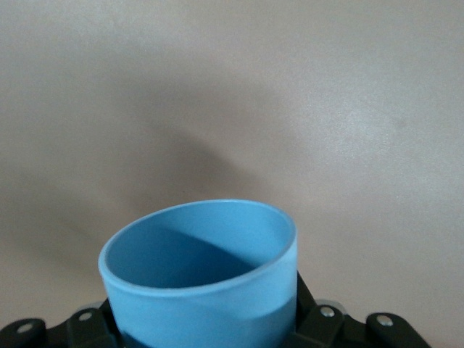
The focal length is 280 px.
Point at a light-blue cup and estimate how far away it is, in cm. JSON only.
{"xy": [199, 275], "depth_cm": 15.3}
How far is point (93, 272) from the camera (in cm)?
28.2
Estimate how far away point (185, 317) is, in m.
0.084
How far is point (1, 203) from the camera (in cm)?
27.2
